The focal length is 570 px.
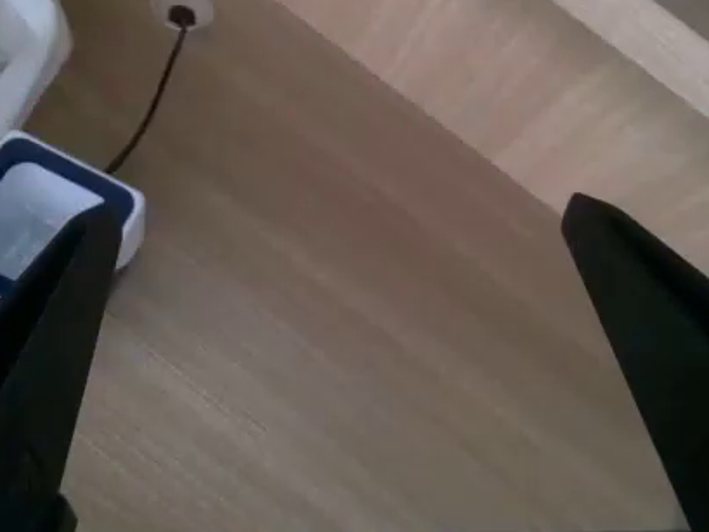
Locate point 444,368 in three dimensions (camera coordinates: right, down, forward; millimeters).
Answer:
(71, 83, 473)

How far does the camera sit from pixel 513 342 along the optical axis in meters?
0.516

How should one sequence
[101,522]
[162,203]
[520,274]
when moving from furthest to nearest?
[520,274] → [162,203] → [101,522]

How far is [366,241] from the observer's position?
48.9cm

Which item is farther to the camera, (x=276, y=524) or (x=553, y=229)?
(x=553, y=229)

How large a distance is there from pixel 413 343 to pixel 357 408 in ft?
0.248

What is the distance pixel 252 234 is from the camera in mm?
442

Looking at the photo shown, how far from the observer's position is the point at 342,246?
0.475m

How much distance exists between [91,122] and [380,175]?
0.253 m

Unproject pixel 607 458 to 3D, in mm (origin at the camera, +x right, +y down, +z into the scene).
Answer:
(213, 163, 509)

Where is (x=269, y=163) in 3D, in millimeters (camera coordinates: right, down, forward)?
(-74, -88, 476)

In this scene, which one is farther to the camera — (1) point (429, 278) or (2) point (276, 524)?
(1) point (429, 278)

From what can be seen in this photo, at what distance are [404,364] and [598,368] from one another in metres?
0.204

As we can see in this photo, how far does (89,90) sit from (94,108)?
0.016 m

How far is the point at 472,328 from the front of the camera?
50.2 centimetres

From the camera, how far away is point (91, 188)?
0.340 m

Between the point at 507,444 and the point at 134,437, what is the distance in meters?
0.290

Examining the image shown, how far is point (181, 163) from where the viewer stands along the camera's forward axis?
0.437m

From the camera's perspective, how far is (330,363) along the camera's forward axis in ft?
1.410

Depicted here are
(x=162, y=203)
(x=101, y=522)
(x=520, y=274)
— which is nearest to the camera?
(x=101, y=522)

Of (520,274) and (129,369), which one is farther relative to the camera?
(520,274)

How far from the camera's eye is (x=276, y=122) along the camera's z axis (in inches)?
19.50
